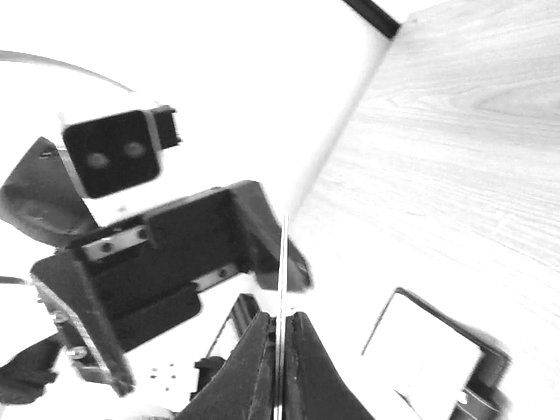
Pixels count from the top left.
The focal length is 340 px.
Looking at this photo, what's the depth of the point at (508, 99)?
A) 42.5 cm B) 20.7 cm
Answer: A)
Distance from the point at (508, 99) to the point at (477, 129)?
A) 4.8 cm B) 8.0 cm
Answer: A)
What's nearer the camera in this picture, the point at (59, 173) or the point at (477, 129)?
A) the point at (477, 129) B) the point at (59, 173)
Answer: B)
